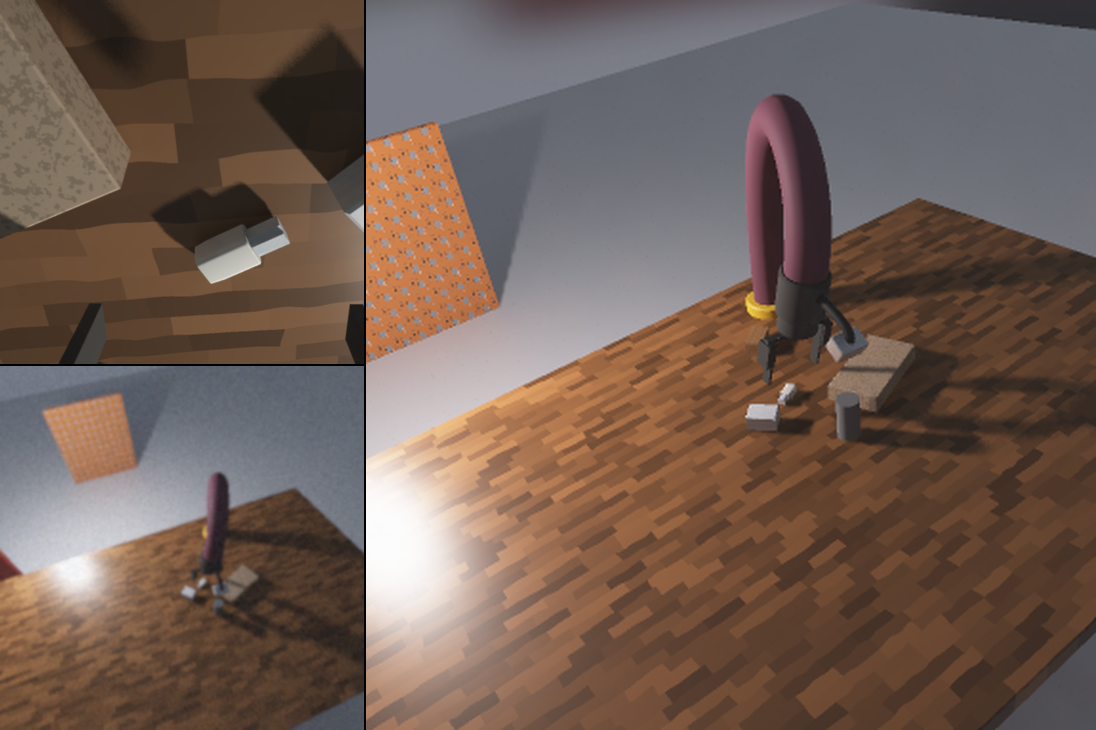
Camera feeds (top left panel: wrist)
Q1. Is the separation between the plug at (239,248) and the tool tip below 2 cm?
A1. No.

